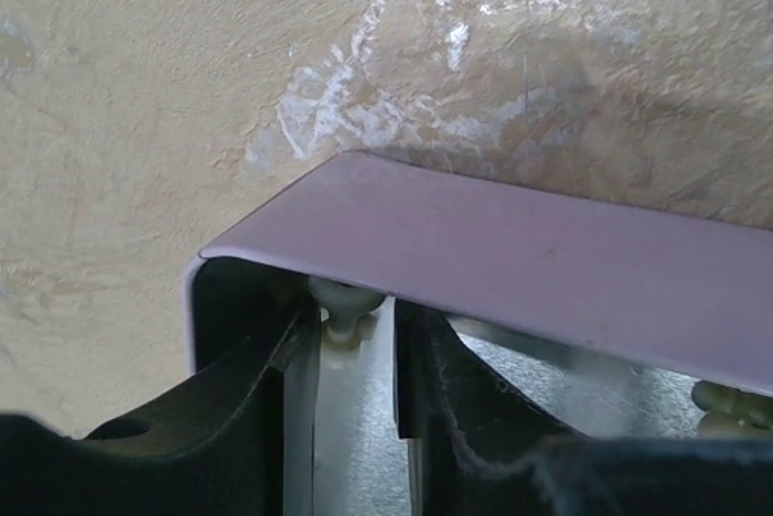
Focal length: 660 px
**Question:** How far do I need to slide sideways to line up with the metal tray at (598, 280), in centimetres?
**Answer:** Right 3.8 centimetres.

